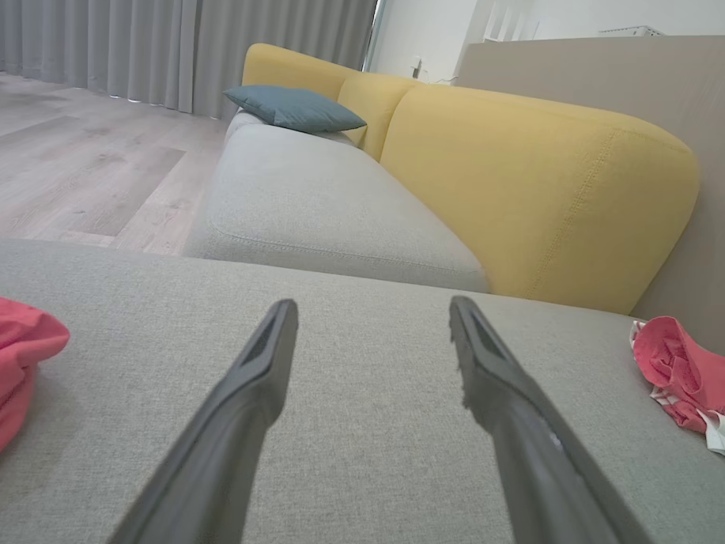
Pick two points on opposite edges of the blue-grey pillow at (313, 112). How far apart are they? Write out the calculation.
True size ≈ 64.9 cm
Endpoints: (224, 92), (365, 124)
Size in pixels = √((365 − 224)² + (124 − 92)²) = 145 px
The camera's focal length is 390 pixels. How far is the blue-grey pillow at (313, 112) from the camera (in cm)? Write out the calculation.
Distance = focal length × true size / size in pixels = 390 × 64.9 / 145 = 174.6 cm
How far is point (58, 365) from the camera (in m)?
0.250
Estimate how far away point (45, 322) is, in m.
0.210
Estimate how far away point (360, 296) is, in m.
0.443
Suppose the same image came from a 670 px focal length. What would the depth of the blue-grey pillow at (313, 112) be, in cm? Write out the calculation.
Distance = focal length × true size / size in pixels = 670 × 64.9 / 145 = 299.9 cm
